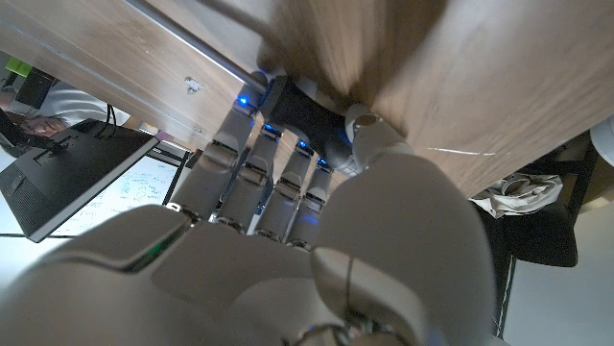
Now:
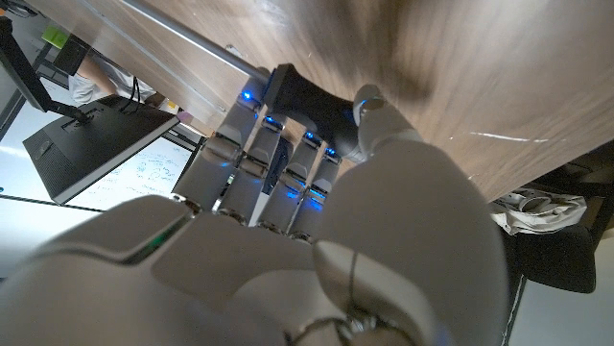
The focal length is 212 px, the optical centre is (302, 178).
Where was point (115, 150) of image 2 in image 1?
[93, 178]
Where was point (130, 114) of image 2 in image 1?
[108, 138]
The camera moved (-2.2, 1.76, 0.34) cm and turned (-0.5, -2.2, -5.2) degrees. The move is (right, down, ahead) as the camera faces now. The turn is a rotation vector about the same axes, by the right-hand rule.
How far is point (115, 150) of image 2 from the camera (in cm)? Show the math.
Match in image 1: (93, 178)
Lens distortion: small
With the camera's turn undone = (93, 178) rotated by (0.5, 2.2, 5.2) degrees = (109, 158)
Shift in y = 158 - 150 = 8 px, too small to triangulate
Estimated depth ~ 62.6 cm
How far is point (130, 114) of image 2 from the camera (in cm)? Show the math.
Match in image 1: (108, 138)
Lens distortion: small
With the camera's turn undone = (108, 138) rotated by (0.5, 2.2, 5.2) degrees = (126, 121)
Shift in y = 121 - 114 = 7 px, too small to triangulate
Estimated depth ~ 72.4 cm
